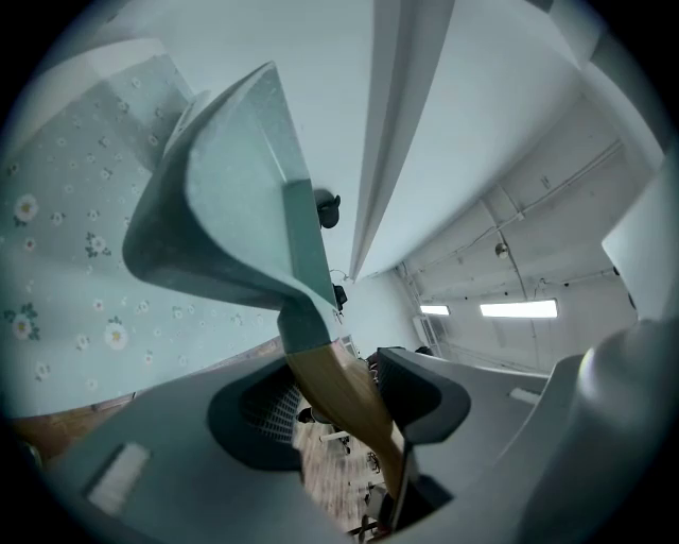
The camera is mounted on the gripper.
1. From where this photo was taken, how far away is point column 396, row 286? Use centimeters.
478.2
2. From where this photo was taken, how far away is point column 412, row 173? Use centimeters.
78.4
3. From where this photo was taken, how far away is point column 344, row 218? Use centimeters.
132.9
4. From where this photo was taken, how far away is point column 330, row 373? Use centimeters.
6.4
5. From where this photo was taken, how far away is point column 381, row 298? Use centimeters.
466.3
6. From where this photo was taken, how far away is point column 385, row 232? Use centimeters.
156.7
